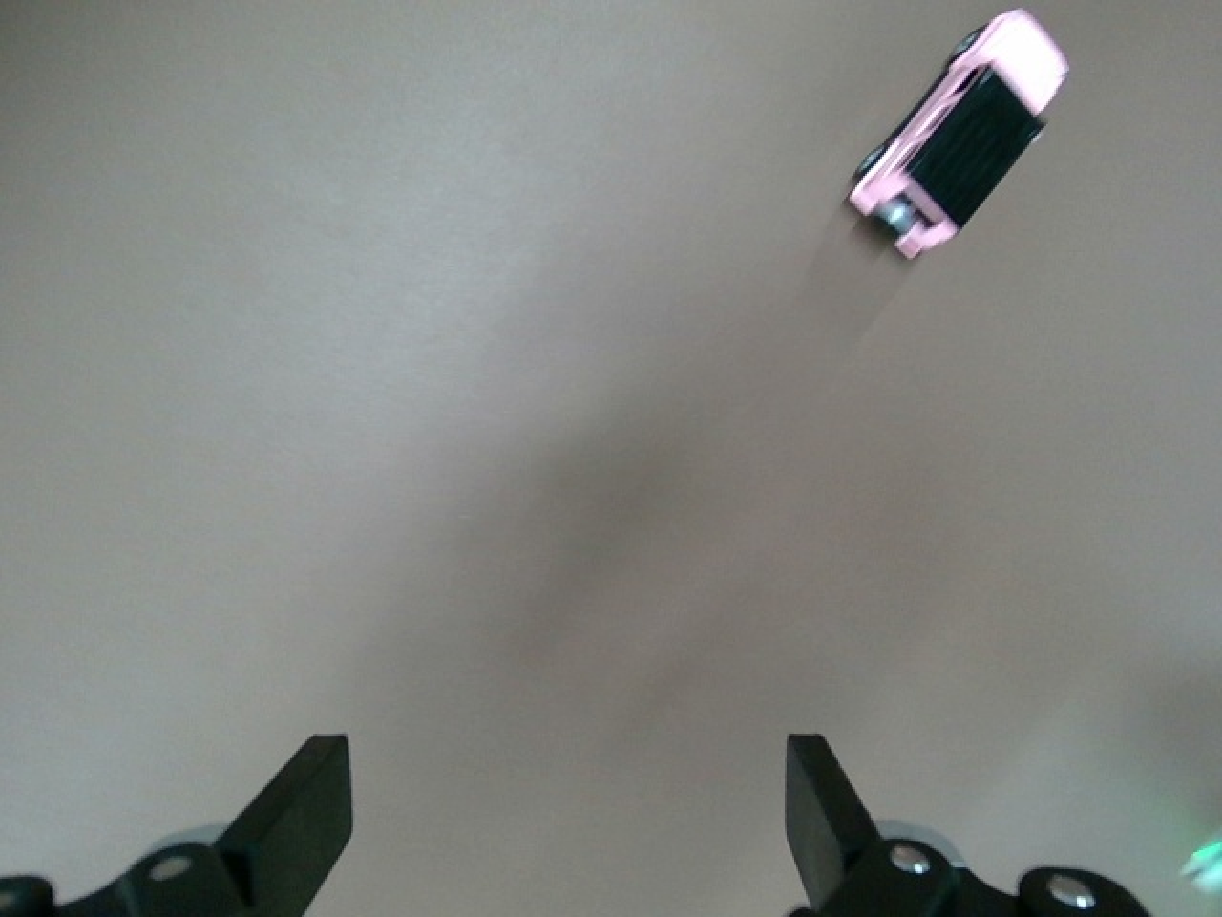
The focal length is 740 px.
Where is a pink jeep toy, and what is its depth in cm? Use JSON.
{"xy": [944, 161], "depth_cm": 34.9}
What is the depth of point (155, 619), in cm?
36.3
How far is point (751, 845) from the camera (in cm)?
43.6
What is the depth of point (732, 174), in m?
0.366
